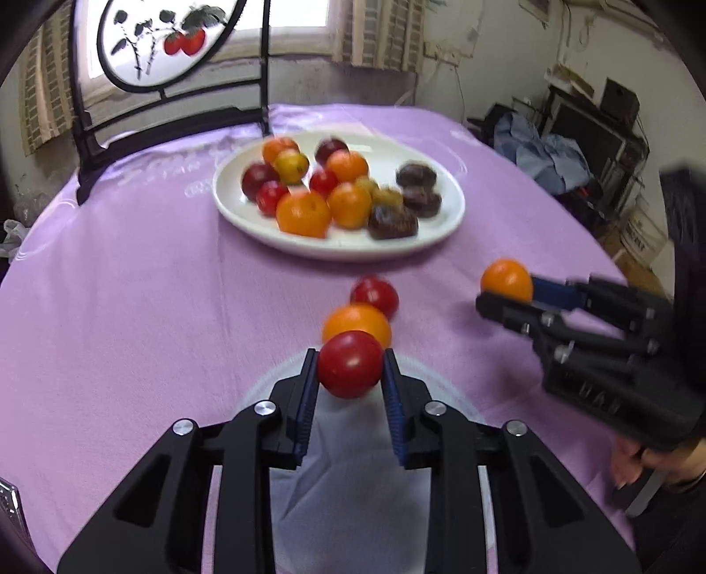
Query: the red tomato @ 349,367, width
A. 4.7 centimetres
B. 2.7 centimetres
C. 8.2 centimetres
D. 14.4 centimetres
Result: B
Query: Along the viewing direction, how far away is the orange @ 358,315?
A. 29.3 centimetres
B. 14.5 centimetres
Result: B
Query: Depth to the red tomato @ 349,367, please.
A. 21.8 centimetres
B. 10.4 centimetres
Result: B
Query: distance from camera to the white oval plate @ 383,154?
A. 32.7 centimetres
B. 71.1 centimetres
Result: A
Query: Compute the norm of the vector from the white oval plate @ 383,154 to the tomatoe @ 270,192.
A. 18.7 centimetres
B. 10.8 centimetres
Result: A
